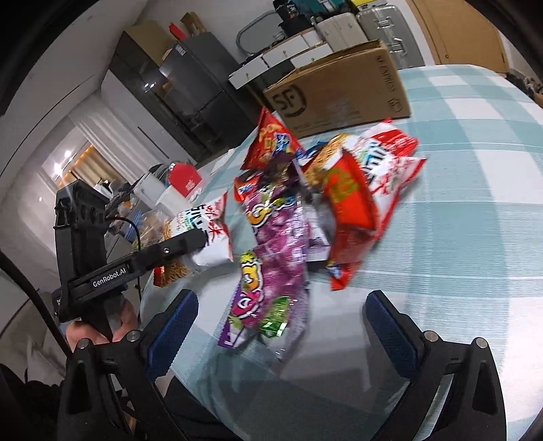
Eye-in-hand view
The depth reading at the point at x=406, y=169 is 14.7 centimetres.
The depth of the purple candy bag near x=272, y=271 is 14.7 centimetres.
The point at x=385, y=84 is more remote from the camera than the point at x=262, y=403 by 8.4 centimetres.
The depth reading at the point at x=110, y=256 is 104.5 centimetres.
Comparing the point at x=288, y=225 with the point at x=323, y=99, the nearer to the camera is the point at x=288, y=225.
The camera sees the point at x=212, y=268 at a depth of 27.6 centimetres.
